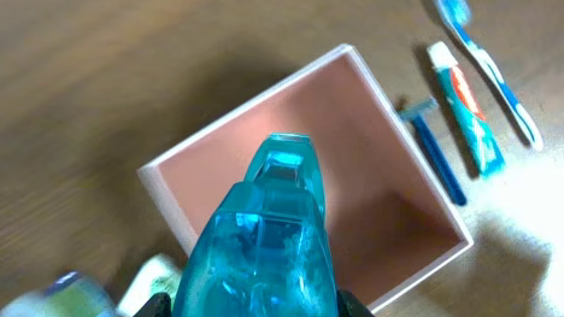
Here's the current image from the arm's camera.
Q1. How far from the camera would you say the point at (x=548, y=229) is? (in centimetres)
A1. 42.1 cm

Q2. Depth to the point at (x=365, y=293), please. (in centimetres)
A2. 34.0 cm

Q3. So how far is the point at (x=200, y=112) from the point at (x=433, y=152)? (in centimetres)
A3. 24.0 cm

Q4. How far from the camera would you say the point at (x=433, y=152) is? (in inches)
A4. 16.1 in

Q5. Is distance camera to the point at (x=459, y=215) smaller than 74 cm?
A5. yes

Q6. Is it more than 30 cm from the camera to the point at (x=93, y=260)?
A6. yes

